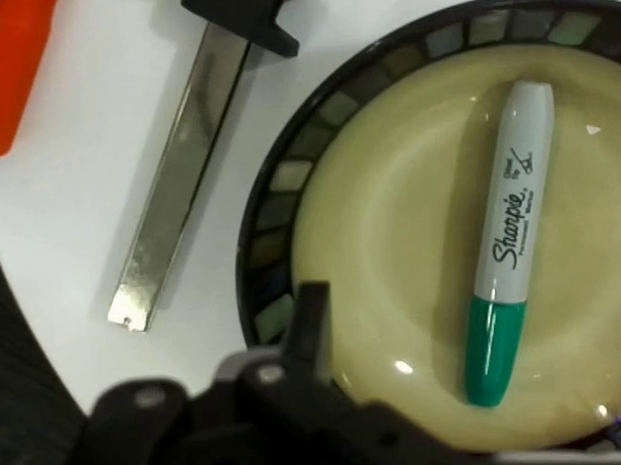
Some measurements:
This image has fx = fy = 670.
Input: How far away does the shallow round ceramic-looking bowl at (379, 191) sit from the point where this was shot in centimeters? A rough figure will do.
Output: 26
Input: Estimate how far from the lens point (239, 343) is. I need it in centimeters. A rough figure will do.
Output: 31
